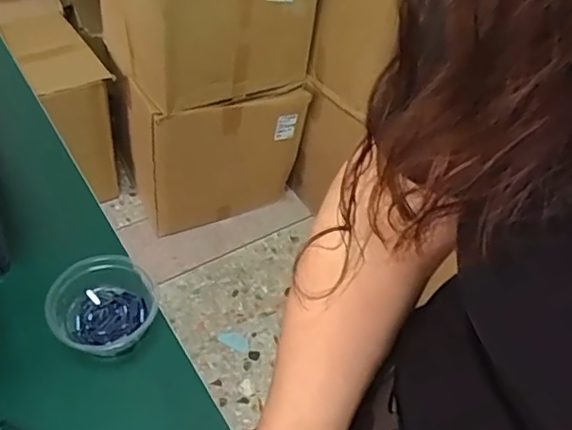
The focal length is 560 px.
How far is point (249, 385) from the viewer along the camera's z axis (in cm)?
138.9

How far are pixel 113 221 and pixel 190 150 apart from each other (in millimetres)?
437

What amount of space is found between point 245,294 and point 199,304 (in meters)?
0.130

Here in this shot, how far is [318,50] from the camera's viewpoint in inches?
60.46

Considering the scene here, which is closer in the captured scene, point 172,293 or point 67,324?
point 67,324

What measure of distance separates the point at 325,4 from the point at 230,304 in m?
0.843

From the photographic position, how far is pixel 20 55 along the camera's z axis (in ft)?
5.165

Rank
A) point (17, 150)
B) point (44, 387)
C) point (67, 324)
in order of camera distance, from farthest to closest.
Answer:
point (17, 150) → point (44, 387) → point (67, 324)

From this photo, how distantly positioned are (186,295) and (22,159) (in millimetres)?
626

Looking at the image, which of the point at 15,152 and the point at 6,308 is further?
the point at 15,152

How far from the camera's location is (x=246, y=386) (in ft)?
4.539

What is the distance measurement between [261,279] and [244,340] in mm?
199

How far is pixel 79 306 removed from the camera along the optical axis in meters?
0.575

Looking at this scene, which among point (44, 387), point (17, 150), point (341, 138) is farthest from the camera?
point (341, 138)

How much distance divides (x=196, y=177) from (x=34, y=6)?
789 millimetres

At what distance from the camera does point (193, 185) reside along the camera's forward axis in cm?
156.5

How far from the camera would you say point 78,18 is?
65.98 inches

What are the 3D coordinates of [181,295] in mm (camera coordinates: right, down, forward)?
(-295, 227, 1548)

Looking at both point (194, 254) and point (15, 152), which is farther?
point (194, 254)

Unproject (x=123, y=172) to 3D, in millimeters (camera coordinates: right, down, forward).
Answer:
(-521, -135, 1751)

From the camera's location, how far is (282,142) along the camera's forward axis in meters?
1.643

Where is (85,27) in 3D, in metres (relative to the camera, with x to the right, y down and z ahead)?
(-0.616, -0.575, 1.674)

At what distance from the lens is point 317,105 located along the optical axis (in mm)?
1627
